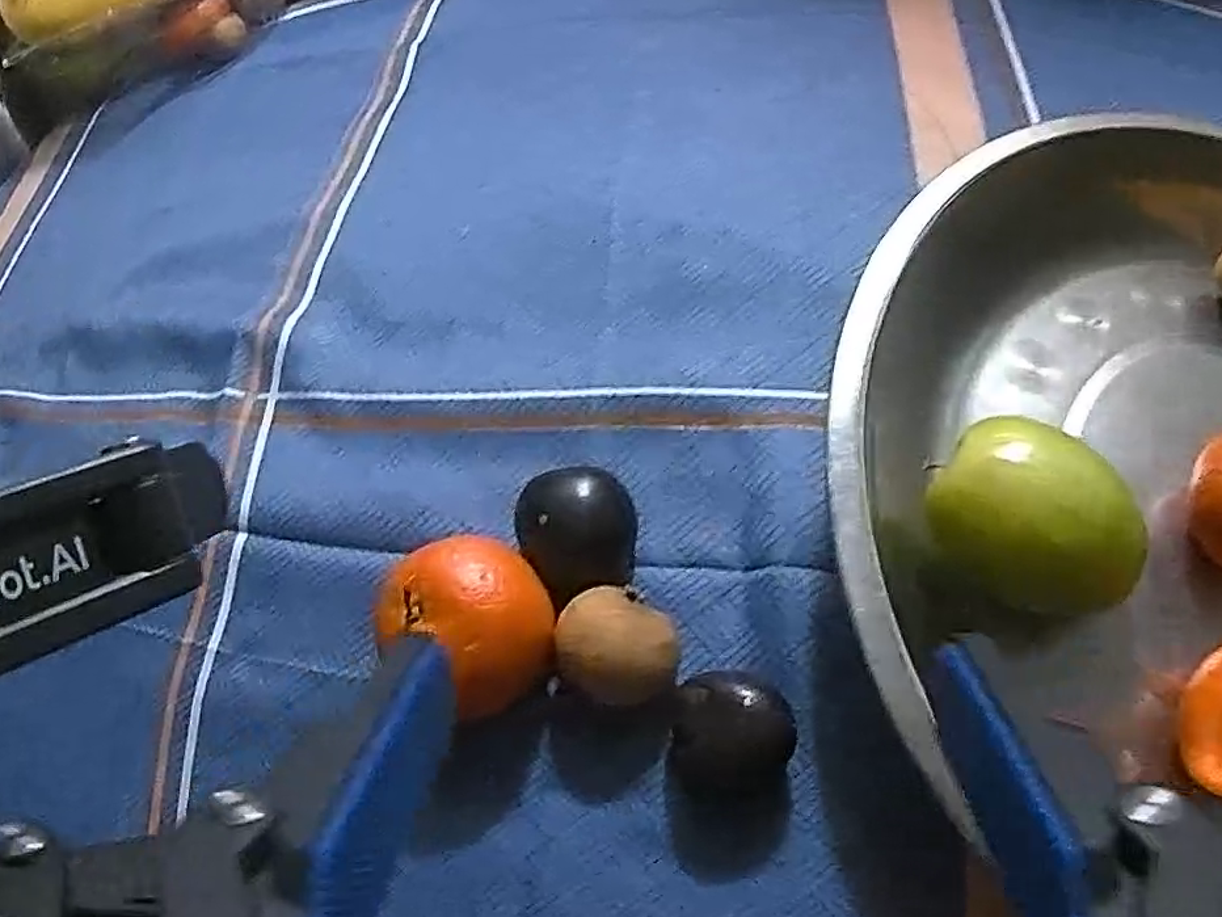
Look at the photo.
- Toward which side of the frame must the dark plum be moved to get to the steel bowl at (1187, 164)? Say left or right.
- Right.
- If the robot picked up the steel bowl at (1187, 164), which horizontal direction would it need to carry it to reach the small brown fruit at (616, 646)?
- Left.
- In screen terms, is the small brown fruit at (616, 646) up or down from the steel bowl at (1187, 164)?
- Down.
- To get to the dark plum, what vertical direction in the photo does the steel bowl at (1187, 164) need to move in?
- Down.
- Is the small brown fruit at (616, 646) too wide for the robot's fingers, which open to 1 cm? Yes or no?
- Yes.
